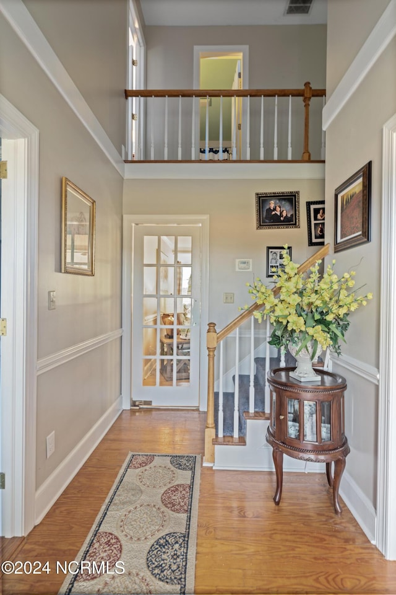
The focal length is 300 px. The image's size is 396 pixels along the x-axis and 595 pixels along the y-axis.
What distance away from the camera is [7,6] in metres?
1.32

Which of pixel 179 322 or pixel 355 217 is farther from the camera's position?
pixel 179 322

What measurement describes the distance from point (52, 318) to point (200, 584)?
4.95ft

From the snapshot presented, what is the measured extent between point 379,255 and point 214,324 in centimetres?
111

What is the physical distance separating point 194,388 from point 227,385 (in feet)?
1.23

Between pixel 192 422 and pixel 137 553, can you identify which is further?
pixel 192 422

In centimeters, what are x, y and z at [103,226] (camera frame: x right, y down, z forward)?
(-84, -63, 271)

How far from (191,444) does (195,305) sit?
1407mm

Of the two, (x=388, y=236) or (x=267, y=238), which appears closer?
(x=388, y=236)

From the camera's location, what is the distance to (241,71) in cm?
398

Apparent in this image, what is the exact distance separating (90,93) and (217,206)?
1541 millimetres

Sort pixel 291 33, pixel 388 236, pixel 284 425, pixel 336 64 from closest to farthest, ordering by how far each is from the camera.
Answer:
pixel 388 236
pixel 284 425
pixel 336 64
pixel 291 33

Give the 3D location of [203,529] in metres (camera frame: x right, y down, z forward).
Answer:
(0.03, 1.24, 1.63)

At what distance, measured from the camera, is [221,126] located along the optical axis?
332cm

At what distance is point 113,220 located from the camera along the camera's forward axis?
3.03 meters

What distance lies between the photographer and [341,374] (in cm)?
202

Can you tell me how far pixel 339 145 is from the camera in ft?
6.89

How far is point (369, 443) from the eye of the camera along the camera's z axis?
5.42 feet

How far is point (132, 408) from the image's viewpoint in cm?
333

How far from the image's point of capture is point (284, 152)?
3.95 m

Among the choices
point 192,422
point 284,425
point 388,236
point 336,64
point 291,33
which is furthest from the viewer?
point 291,33

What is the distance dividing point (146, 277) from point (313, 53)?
3.61m

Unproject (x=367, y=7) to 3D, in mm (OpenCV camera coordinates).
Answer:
(950, -1618, 1705)
